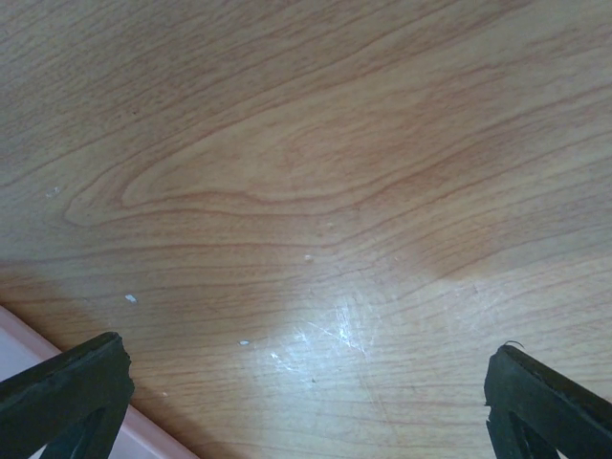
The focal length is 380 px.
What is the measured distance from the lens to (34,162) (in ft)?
0.44

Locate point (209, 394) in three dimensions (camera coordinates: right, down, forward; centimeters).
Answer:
(-4.0, 6.8, 15.4)

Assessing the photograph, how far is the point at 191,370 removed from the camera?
0.498 ft

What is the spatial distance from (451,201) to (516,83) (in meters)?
0.04

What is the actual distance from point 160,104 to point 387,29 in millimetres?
72

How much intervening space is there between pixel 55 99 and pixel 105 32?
0.099ft

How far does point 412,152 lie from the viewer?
0.11m

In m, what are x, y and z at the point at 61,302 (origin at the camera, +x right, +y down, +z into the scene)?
(-0.101, 0.030, 0.153)

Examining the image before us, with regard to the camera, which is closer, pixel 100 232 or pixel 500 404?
pixel 500 404

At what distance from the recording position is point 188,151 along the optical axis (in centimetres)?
12.1

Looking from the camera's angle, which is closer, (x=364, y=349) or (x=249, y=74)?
(x=249, y=74)

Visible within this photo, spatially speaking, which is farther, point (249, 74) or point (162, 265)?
point (162, 265)

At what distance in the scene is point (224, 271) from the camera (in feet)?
0.44

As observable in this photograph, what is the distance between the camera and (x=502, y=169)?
0.347 ft

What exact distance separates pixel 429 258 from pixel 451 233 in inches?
0.41

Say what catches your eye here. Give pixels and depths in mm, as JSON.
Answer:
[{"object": "tray", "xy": [19, 346], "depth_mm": 144}]

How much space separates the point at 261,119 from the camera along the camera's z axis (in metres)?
0.11

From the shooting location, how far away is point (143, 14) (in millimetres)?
110
